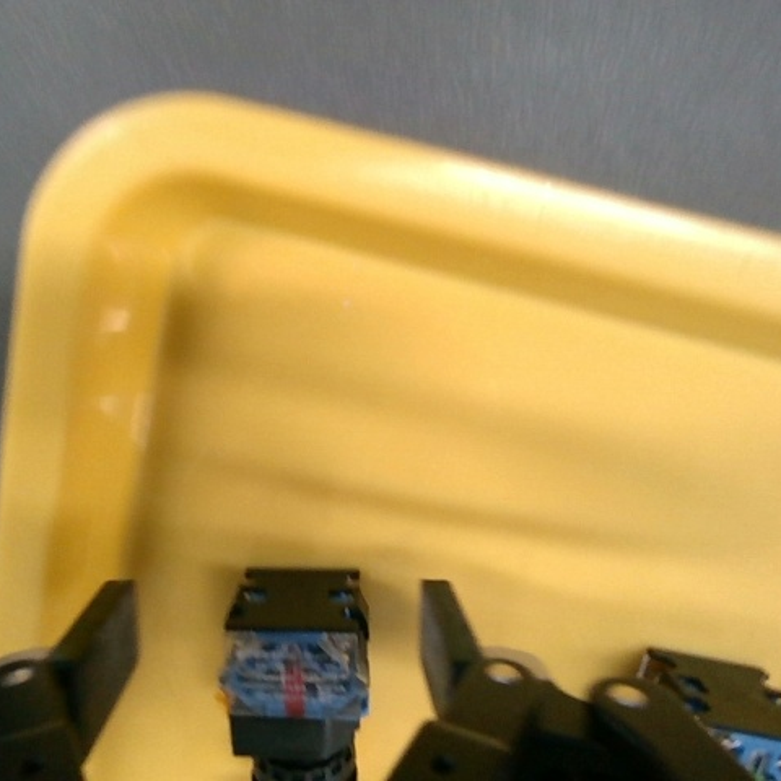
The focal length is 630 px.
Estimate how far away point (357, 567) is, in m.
0.172
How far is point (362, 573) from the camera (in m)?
0.172
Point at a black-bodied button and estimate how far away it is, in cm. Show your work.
Position in the image: (298, 667)
Edge pixels: (222, 674), (368, 674)
Apparent size = 368 − 222 = 146 px
Physical size ≈ 3.4 cm
Distance from the camera = focal length × physical size / apparent size = 630 × 3.4 / 146 = 14.7 cm
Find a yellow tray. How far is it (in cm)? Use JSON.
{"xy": [108, 213], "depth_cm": 12.8}
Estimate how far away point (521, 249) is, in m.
0.133
